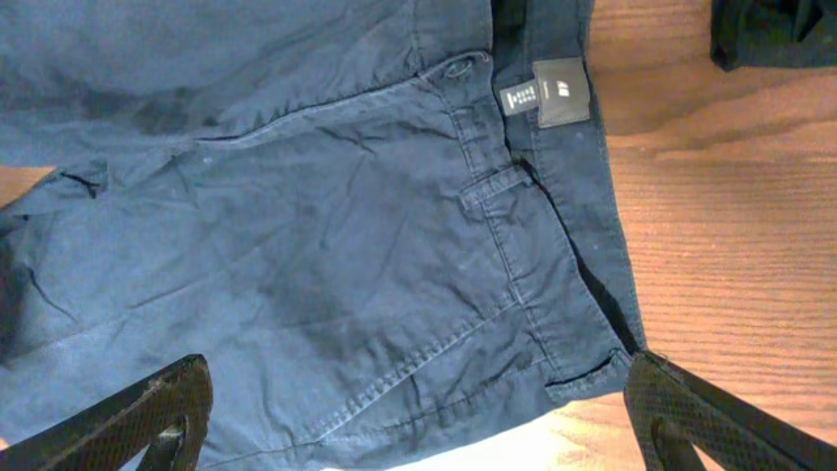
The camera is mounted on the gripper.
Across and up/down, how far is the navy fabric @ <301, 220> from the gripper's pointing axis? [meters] 0.079 m left and 0.042 m down
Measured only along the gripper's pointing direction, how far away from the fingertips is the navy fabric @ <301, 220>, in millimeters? 198 mm
